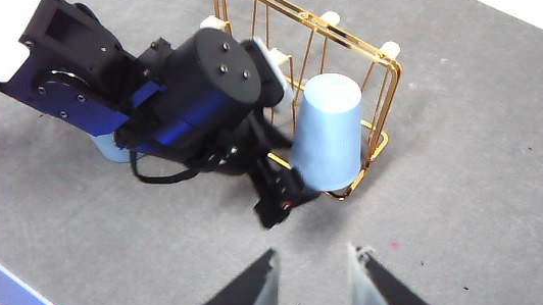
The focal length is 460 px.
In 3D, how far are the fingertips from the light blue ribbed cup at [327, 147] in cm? 33 cm
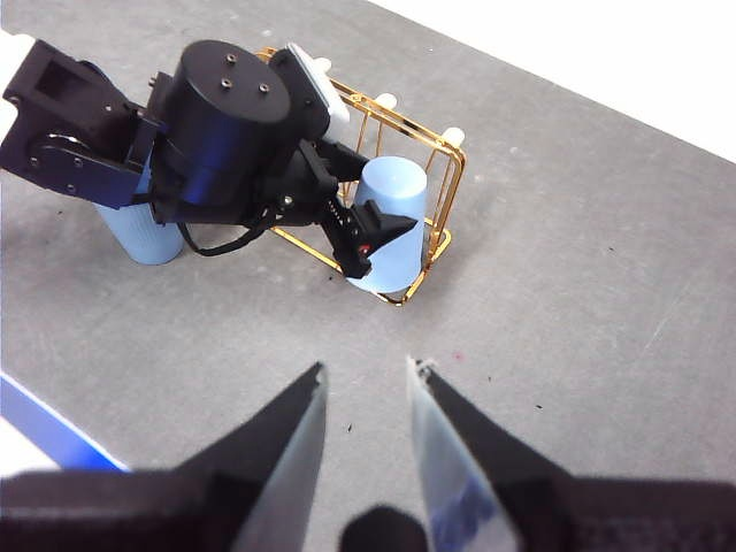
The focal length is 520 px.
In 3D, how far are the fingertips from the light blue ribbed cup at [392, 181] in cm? 28 cm
